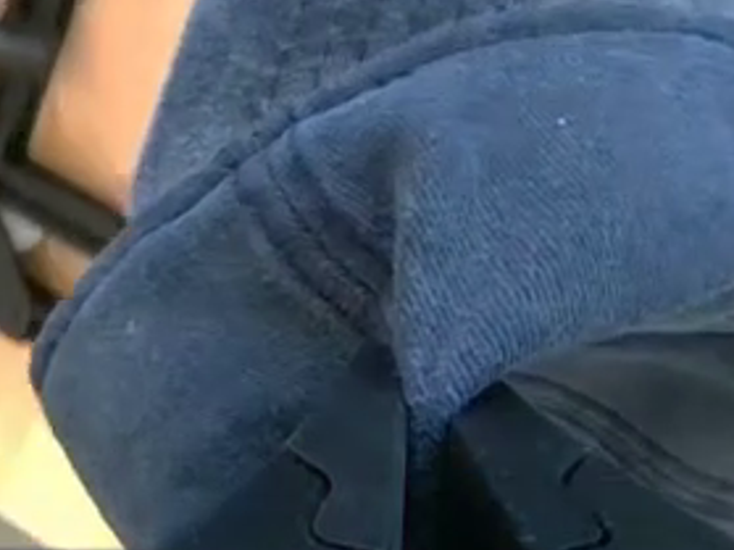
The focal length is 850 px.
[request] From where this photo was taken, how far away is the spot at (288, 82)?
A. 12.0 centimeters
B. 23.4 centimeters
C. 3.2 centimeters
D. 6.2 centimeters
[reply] A
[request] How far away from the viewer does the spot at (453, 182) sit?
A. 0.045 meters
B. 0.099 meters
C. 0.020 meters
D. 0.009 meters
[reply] B
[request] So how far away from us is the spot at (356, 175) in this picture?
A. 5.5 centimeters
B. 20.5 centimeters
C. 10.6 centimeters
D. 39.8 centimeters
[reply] C
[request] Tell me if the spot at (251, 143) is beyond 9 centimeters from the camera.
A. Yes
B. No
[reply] A
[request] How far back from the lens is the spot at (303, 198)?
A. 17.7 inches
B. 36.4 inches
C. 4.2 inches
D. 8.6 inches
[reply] C
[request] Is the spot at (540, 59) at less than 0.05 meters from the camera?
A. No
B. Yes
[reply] A
